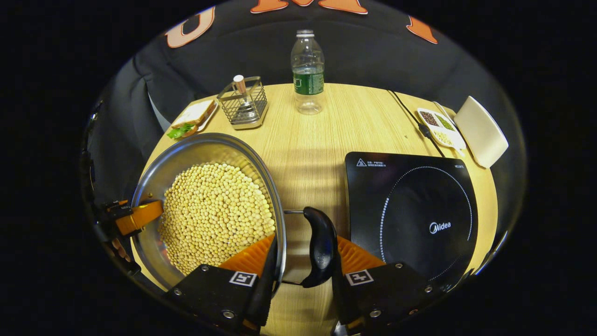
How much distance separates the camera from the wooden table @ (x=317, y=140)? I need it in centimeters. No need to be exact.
I'd estimate 29 centimeters.
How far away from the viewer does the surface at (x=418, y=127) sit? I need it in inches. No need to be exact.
Depth: 12 inches.
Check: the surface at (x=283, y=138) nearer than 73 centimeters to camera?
yes
